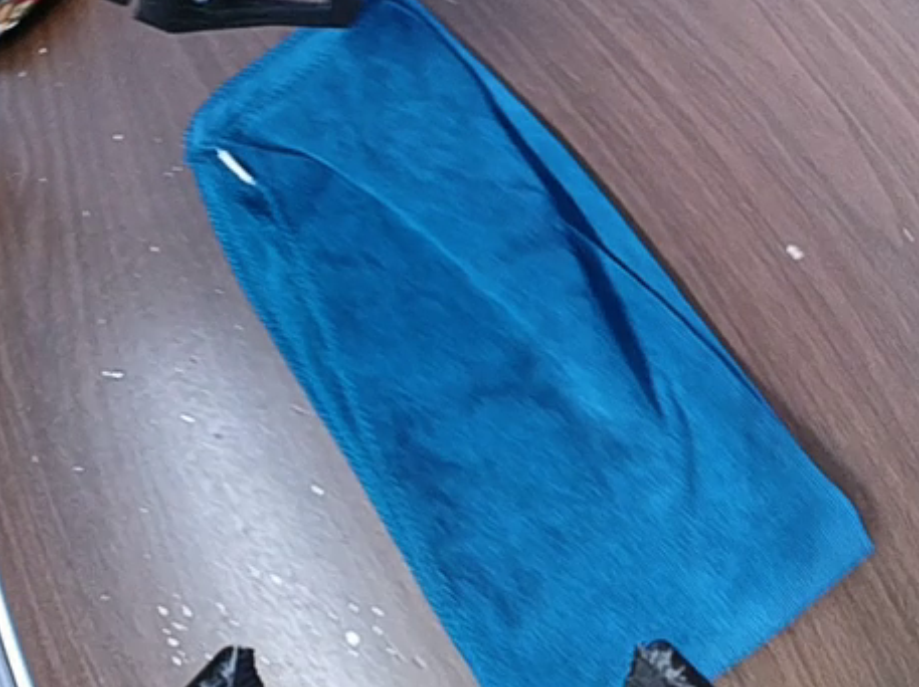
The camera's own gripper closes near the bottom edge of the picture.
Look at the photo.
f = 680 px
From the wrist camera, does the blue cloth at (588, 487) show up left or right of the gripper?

right

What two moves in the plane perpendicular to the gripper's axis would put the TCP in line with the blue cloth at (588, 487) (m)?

0.052 right, 0.061 down

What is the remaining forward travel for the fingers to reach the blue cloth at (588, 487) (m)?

0.126

